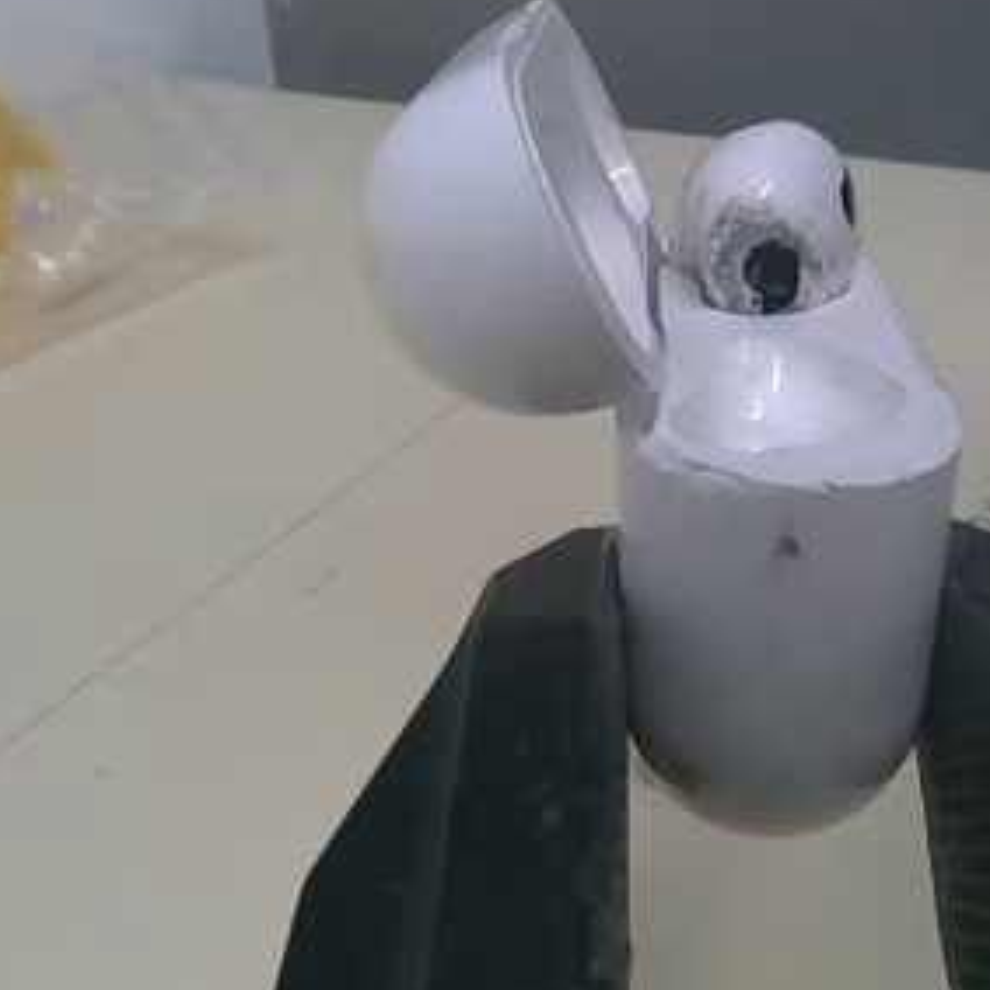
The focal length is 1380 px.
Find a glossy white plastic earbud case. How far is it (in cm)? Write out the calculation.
Location: (760, 369)
Endpoints: (489, 28), (910, 739)
Apparent span = sqrt((910 - 489)^2 + (739 - 28)^2) = 826 px
Actual span ≈ 5.0 cm
Depth = focal length * actual span / apparent span = 1380 * 5.0 / 826 = 8.4 cm
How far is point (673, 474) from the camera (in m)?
0.077
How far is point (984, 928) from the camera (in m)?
0.073
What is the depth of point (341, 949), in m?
0.063
